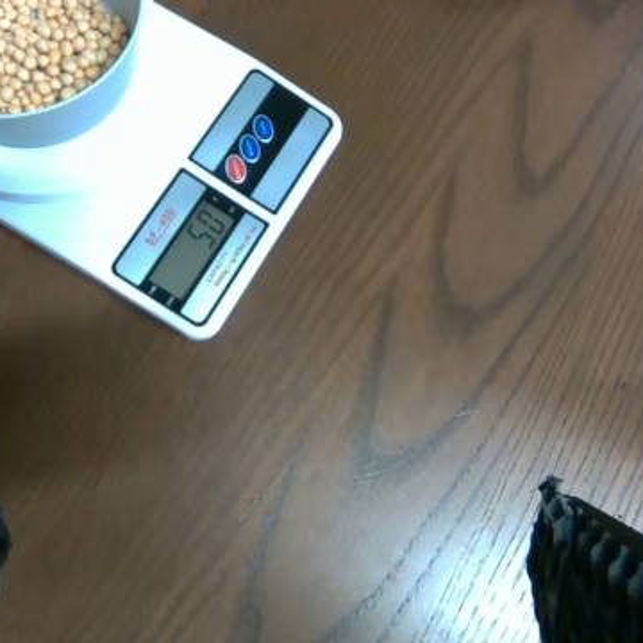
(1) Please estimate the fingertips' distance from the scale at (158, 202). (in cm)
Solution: 23.5 centimetres.
